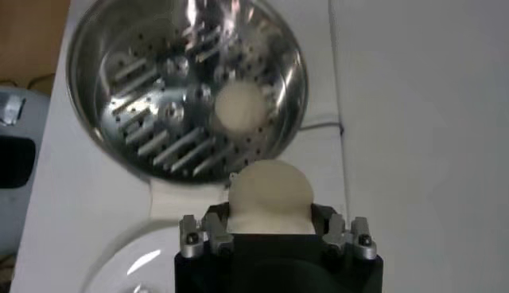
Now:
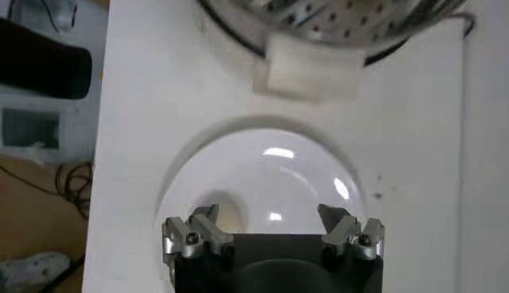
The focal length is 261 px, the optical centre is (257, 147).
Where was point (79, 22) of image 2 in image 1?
[27, 114]
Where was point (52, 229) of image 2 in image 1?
out of view
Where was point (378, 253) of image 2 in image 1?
on the gripper
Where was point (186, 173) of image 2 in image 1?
[104, 274]
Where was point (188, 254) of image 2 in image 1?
on the gripper
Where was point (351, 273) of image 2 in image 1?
on the gripper
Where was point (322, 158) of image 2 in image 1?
hidden
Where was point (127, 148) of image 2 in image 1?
[49, 254]
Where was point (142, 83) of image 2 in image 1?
[69, 193]
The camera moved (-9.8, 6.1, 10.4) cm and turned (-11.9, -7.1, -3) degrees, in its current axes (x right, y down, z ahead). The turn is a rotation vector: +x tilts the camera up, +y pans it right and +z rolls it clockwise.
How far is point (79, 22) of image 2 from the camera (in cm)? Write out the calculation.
Same point in image 1: (27, 114)
Lens distortion: small
Without the rotation = (27, 114) rotated by (11.9, 7.1, 3) degrees = (73, 52)
Disparity in y = 52 - 22 = 30 px
Pixels from centre = 52 - 147 = -95 px
Depth = (focal length * move down - pixels from centre * move ahead) / disparity = (261 * 6.1 - (-95) * 10.4) / 30 = (1592.1 - (-988)) / 30 = 2580.1 / 30 = 86.0 cm
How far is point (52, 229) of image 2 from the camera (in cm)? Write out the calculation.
Same point in image 1: out of view, so can't triangulate
Depth ~ 102.0 cm
